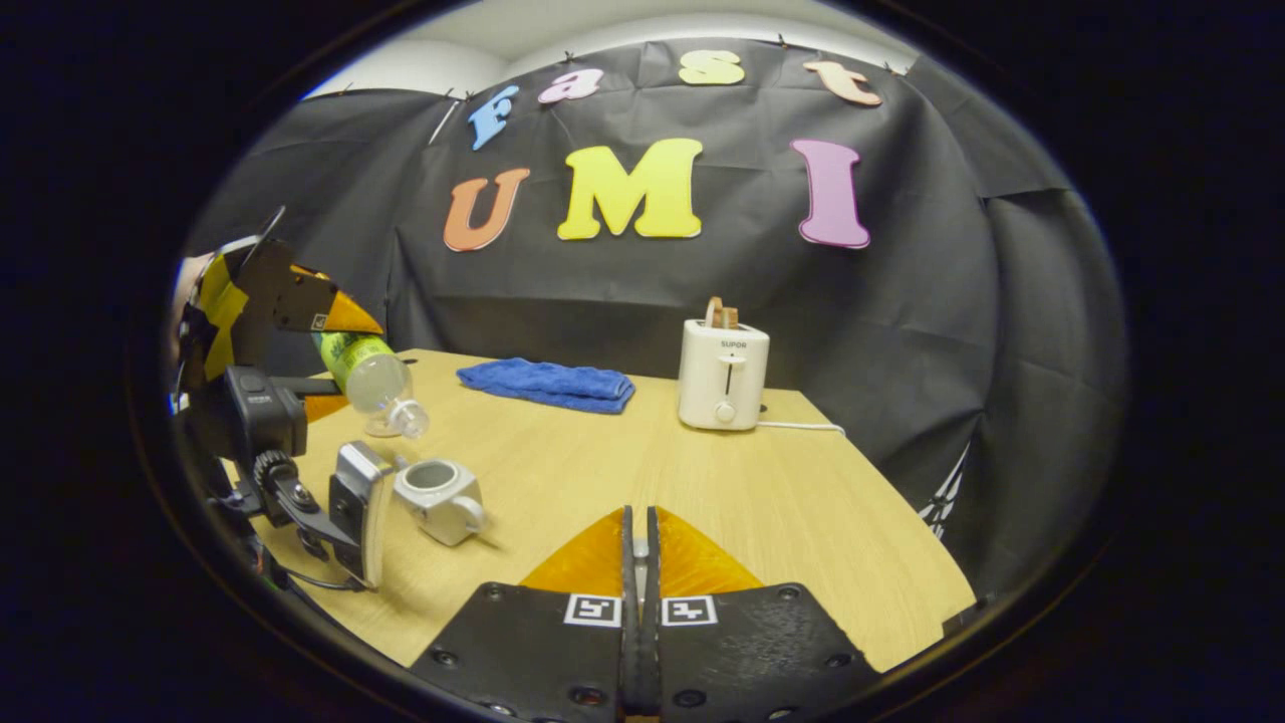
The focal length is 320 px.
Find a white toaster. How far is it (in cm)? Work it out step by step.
Position in the image: (725, 352)
Edge pixels: (680, 369), (764, 378)
Size in pixels = √((764 - 680)² + (378 - 369)²) = 84 px
Real size ≈ 12.5 cm
Distance from the camera = focal length · real size / size in pixels = 320 · 12.5 / 84 = 47.6 cm
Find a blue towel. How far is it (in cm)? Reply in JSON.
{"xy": [590, 390], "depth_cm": 55.0}
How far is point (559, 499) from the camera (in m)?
0.284
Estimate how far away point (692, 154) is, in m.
0.562
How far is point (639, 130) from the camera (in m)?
0.579
